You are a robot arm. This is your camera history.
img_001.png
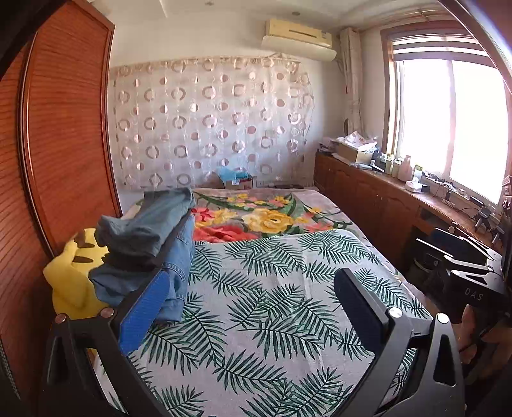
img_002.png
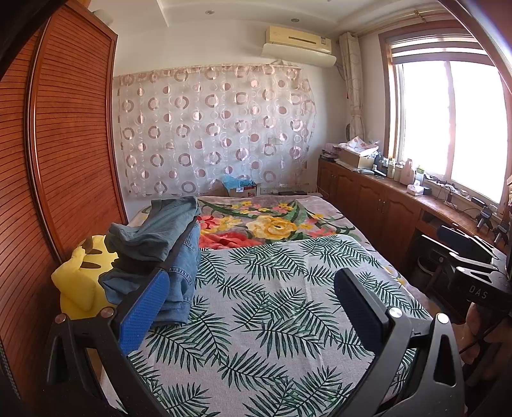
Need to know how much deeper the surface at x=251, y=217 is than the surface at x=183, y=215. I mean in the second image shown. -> 0.93 m
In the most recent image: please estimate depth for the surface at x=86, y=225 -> 0.74 m
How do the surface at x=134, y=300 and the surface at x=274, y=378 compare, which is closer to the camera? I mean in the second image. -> the surface at x=134, y=300
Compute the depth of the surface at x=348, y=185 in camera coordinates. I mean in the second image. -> 1.79 m
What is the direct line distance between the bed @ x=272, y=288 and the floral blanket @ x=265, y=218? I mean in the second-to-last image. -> 0.85 m
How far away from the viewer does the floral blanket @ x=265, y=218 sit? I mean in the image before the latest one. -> 1.22 m
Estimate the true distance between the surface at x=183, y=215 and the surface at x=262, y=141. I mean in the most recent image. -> 1.88 m
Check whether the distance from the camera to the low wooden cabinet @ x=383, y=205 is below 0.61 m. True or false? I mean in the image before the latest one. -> false
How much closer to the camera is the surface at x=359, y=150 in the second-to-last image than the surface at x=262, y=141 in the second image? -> 0.44 m
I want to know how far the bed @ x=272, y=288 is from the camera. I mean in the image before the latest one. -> 0.38 m
